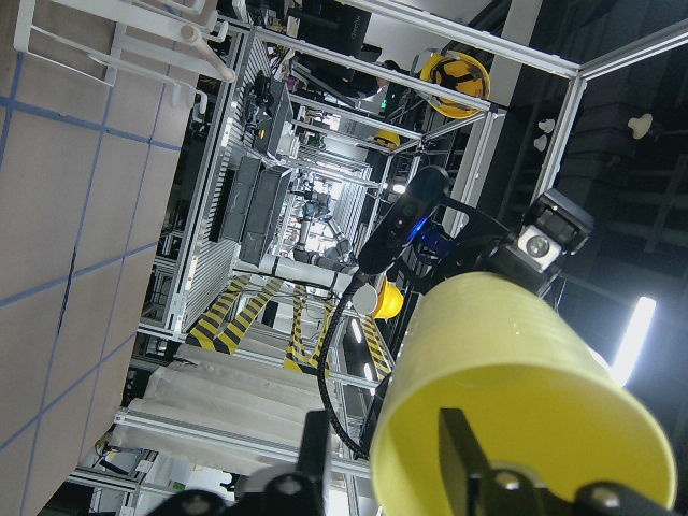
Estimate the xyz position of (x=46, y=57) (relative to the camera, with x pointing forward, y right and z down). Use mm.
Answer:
(564, -345, -228)

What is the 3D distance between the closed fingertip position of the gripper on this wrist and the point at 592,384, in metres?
0.072

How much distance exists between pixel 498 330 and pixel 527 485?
0.064m

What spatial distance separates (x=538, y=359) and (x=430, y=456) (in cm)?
6.8

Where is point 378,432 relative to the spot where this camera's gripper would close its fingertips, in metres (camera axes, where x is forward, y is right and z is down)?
(0.012, -0.001, 0.003)

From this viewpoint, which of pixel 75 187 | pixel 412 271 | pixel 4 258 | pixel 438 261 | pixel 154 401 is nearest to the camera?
pixel 438 261

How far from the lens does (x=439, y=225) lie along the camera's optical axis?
0.344 meters

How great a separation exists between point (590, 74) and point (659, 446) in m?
1.516

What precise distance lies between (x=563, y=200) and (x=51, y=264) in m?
0.722

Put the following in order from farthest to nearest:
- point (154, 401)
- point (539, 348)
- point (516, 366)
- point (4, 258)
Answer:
1. point (154, 401)
2. point (4, 258)
3. point (516, 366)
4. point (539, 348)

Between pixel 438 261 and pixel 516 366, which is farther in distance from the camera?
pixel 438 261

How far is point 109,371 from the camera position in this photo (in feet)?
3.818

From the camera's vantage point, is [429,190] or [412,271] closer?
[429,190]

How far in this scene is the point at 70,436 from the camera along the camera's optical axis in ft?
3.361

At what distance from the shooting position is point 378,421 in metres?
0.171

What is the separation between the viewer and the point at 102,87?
72.4 cm

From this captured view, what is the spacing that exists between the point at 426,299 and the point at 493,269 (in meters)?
0.042

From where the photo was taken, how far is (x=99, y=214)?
2.788ft

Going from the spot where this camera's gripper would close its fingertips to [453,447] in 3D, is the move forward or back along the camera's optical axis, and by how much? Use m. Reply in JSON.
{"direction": "back", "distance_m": 0.025}

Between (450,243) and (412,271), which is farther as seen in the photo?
(412,271)

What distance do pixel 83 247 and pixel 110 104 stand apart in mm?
238

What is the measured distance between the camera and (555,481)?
0.632 feet

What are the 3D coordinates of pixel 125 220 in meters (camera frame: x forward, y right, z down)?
(0.979, -0.440, -0.072)

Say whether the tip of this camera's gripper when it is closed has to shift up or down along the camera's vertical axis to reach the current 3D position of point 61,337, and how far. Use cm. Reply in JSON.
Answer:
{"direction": "down", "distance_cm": 7.6}

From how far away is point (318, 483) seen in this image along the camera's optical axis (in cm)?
11.8

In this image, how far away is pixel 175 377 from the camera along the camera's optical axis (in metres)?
1.718

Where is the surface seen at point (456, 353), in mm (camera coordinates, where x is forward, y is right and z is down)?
(159, 34, 31)
